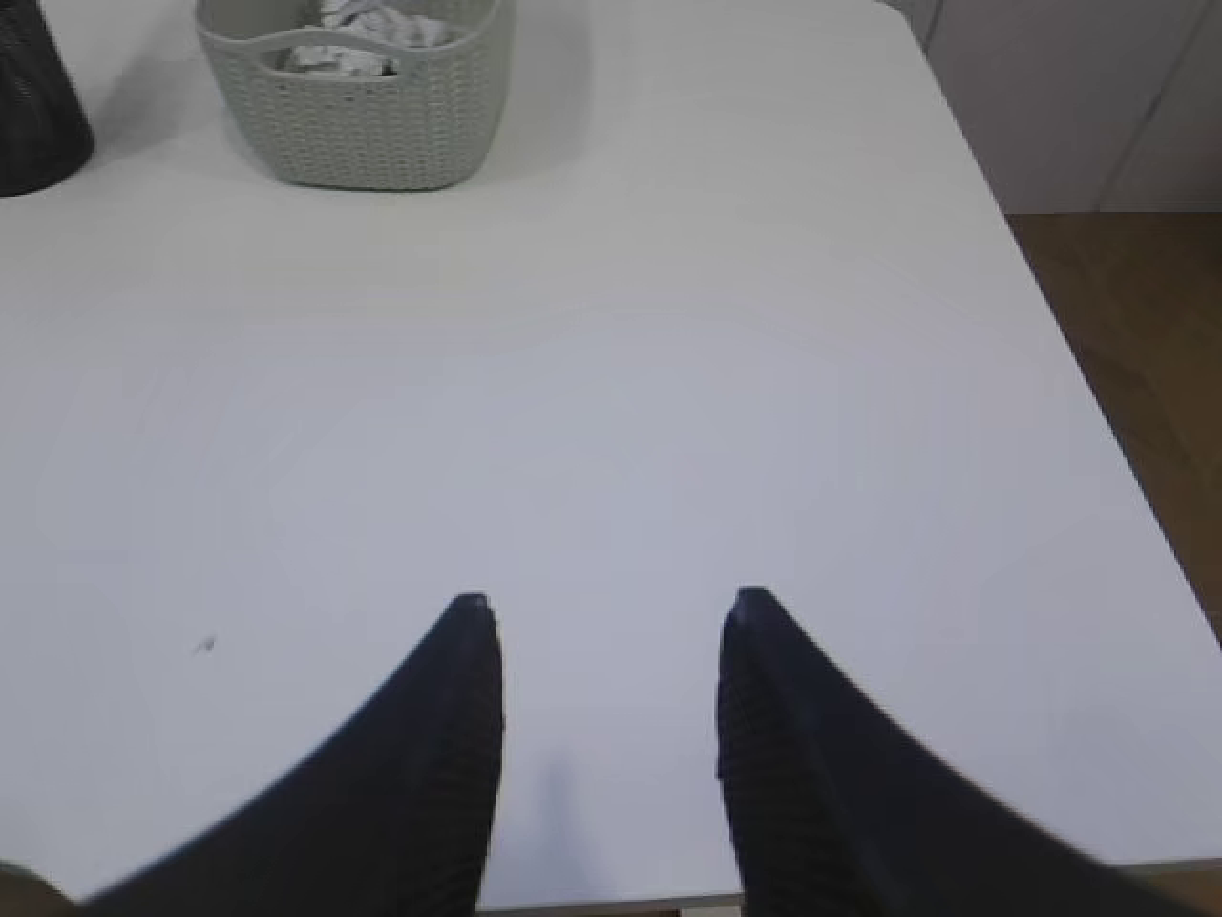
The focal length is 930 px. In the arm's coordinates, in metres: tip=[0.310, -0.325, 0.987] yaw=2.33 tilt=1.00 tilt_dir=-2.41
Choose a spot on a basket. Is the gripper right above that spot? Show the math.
Basket: at (413, 128)
Spot straight below the gripper: (571, 873)
Error right in the image: about -0.083 m
Error up in the image: about 0.351 m
Image right, in the arm's axes = (cos(yaw), sin(yaw)) = (cos(2.33), sin(2.33)) = (-0.688, 0.725)
Image up, in the arm's axes = (-sin(yaw), cos(yaw)) = (-0.725, -0.688)
Move = error right * image right + error up * image up = -0.083 * (-0.688, 0.725) + 0.351 * (-0.725, -0.688) = (-0.197, -0.302) m
New position = tip + move = (0.310, -0.325) + (-0.197, -0.302) = (0.113, -0.627) m
Distance to move = sqrt((-0.197)^2 + (-0.302)^2) = 0.361 m
Lined up (within 0.02 m)? 0.361 >= 0.02, so no
